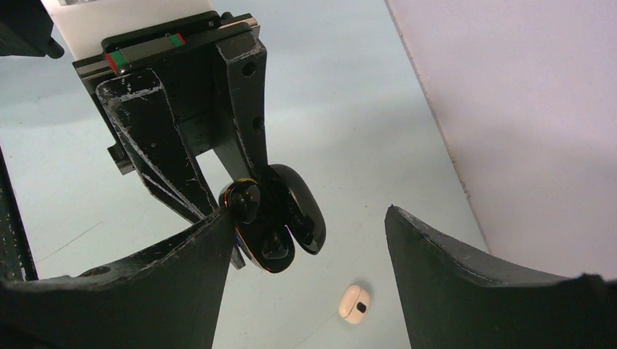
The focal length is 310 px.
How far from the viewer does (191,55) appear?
0.131 metres

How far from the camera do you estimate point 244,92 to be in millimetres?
148

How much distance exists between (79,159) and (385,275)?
0.485 m

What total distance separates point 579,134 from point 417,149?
255 millimetres

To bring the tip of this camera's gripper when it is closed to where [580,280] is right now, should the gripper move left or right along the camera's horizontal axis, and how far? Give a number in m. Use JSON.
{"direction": "right", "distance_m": 0.037}

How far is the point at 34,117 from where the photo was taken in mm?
385

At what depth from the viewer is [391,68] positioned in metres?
0.660

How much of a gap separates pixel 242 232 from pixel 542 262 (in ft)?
2.129

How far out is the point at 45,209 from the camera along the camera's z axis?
370 millimetres

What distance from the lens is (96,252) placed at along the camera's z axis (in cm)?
38.0

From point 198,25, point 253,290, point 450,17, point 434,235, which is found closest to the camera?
point 434,235

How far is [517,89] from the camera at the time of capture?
0.541 meters

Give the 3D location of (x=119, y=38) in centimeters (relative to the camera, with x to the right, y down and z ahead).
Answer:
(-7.5, -5.4, 12.1)

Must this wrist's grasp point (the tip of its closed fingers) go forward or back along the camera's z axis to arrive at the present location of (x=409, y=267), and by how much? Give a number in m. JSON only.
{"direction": "back", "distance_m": 0.038}

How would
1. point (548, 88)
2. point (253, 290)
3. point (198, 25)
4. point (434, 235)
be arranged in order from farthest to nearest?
point (548, 88) → point (253, 290) → point (198, 25) → point (434, 235)

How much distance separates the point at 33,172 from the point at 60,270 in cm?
12.2

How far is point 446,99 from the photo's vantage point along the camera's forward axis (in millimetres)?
660

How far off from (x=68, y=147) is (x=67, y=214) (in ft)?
0.279

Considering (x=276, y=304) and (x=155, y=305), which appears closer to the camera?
(x=155, y=305)

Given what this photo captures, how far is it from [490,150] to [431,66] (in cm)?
21.6

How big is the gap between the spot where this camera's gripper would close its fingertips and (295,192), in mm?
14

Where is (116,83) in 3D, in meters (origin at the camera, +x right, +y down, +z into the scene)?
(-0.071, -0.034, 0.114)

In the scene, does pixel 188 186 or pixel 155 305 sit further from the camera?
pixel 188 186

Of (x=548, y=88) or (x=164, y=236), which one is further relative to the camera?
(x=548, y=88)

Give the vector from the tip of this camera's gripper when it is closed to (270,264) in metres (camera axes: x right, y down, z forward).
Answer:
(-0.021, 0.029, 0.012)

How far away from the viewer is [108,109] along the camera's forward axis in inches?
4.46

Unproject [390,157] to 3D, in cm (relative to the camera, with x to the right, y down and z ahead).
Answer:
(15.2, -3.6, 60.2)
